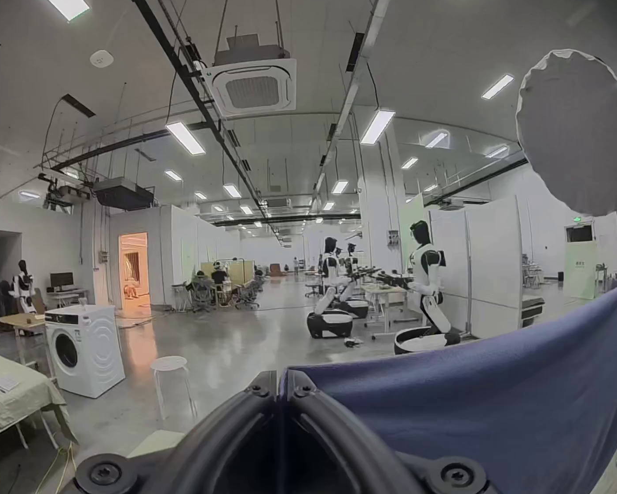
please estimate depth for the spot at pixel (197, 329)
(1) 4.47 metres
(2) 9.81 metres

(1) 4.47 metres

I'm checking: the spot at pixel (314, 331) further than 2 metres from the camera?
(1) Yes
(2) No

(1) Yes

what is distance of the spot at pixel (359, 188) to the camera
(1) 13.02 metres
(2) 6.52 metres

(2) 6.52 metres

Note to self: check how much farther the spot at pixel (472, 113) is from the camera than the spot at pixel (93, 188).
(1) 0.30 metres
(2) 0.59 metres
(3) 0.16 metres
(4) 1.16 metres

(4) 1.16 metres

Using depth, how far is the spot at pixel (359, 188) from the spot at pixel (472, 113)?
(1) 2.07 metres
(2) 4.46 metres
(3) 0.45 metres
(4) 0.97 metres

(2) 4.46 metres

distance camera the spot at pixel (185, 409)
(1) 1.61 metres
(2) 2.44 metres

(1) 1.61 metres

